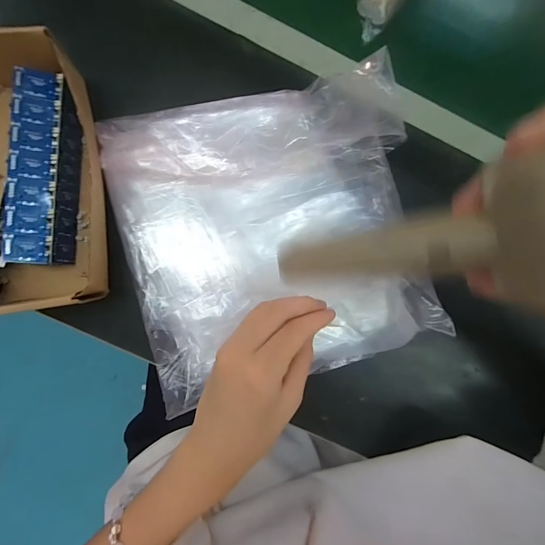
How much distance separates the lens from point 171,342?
282 millimetres

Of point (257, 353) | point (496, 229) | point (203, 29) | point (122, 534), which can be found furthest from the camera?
point (203, 29)

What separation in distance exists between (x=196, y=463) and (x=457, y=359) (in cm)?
25.1

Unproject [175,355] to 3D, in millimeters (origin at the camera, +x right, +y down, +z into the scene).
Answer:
(-85, 72, 281)

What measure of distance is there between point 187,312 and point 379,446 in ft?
0.697

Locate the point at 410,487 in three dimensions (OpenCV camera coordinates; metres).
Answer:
(0.107, 0.167, 0.250)

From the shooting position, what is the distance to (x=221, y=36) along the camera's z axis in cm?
29.4

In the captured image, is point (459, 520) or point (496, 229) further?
point (459, 520)

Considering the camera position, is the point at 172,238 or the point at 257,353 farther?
the point at 172,238

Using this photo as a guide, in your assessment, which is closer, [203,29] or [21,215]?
[21,215]

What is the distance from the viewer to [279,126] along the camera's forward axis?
0.268 meters

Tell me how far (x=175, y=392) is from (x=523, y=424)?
32.1 centimetres

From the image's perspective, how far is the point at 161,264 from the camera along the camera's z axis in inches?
11.07

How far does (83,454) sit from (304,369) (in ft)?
7.863

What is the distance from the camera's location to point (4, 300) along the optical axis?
27.1 cm

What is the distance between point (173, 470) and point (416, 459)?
0.196 metres

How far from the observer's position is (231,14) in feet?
0.974

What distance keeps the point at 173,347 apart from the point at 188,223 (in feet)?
0.361

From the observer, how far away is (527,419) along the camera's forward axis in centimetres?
30.4

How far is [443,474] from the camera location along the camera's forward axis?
0.245m

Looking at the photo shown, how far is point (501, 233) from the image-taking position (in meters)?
0.120

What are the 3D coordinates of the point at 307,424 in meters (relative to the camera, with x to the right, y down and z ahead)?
(0.032, 0.139, 0.295)

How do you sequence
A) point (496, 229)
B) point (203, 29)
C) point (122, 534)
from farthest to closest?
1. point (203, 29)
2. point (122, 534)
3. point (496, 229)
